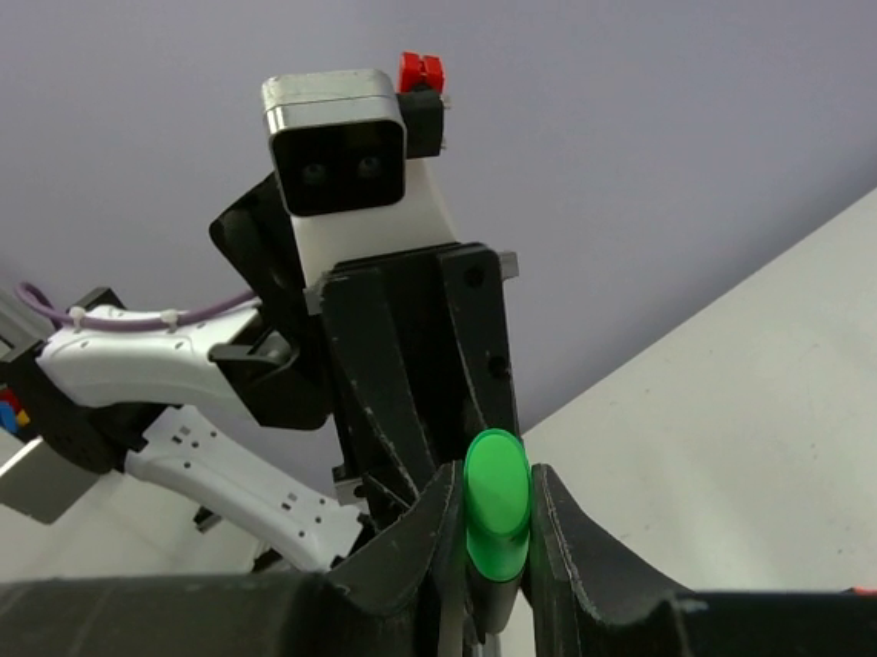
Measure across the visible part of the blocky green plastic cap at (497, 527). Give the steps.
Real size ≈ 3.3 cm
Endpoints: (497, 430), (497, 581)
Size in the image = 581 − 430 = 151 px
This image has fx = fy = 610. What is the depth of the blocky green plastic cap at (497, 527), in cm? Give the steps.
Distance = focal length × real size ÷ size in the image = 610 × 3.3 ÷ 151 = 13.3 cm
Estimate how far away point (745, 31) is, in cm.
63.6
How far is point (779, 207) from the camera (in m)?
0.72
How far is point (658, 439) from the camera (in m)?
0.62
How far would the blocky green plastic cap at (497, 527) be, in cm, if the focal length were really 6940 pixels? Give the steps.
Distance = focal length × real size ÷ size in the image = 6940 × 3.3 ÷ 151 = 151.7 cm
